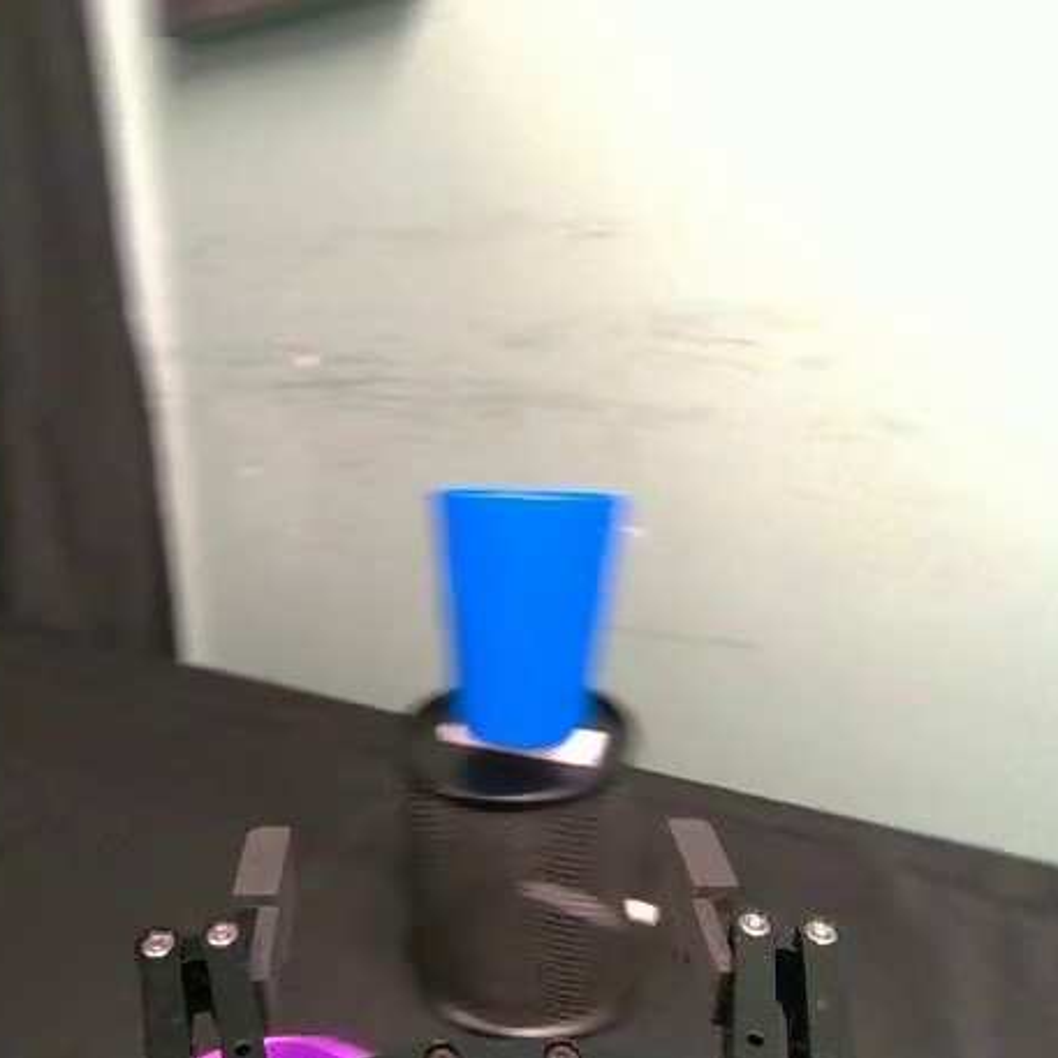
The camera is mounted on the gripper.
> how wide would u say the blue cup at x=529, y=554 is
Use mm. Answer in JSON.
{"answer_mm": 51}
